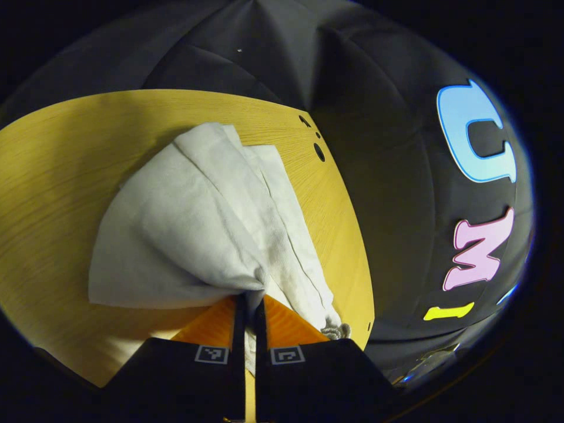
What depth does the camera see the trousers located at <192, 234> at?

11.5 cm, roughly.

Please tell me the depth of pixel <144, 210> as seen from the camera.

Around 9.5 cm.

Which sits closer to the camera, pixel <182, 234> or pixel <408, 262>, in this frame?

Pixel <182, 234> is closer to the camera.

